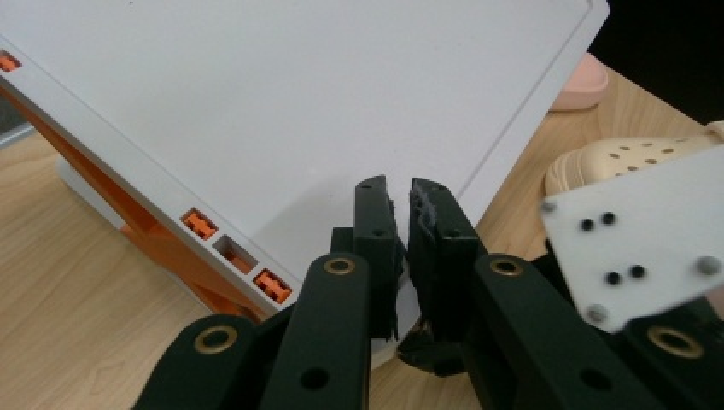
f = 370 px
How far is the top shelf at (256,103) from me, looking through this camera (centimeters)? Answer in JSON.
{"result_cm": 11}
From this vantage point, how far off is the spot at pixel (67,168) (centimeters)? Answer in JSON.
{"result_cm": 27}
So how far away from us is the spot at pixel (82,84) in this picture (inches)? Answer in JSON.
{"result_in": 5}
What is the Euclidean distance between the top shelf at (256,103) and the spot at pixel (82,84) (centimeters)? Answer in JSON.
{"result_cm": 6}
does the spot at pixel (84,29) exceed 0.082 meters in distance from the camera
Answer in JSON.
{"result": true}
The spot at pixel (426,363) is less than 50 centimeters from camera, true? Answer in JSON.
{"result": true}
